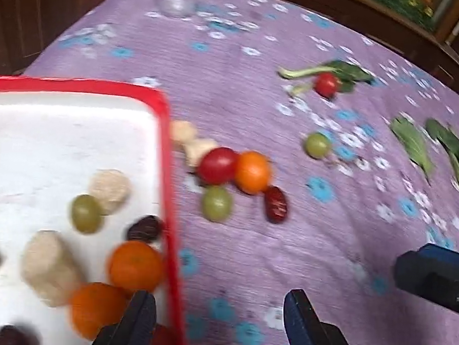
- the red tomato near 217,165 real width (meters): 0.028
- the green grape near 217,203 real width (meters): 0.024
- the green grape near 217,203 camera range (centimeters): 23.3
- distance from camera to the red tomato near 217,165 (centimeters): 23.0
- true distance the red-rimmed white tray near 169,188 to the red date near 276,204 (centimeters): 8.8
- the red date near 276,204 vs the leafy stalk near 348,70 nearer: red date
